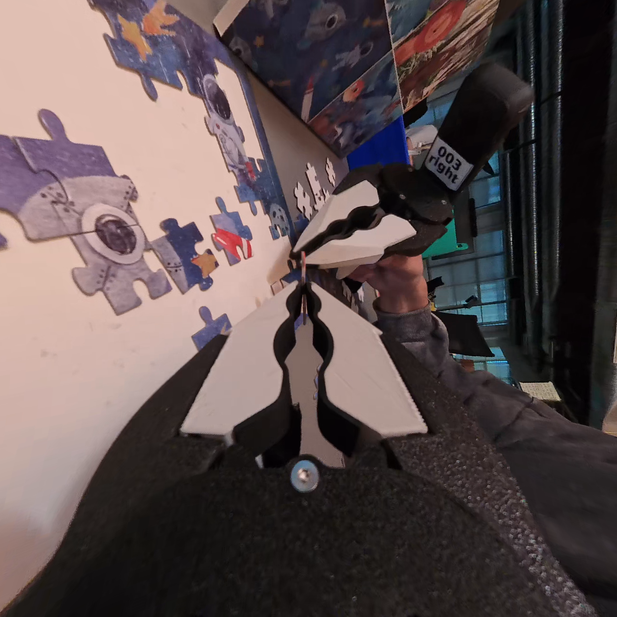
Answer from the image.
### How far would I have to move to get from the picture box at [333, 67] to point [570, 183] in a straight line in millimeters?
~5261 mm.

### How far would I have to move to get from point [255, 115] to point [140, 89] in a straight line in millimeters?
~111 mm.

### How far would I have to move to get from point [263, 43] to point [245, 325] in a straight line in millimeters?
~230 mm.

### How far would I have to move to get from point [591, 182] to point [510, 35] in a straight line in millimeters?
~3376 mm.

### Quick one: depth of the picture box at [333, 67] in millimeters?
~249 mm.

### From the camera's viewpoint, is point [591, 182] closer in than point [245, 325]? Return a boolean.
False

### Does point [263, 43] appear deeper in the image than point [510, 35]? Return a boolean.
False

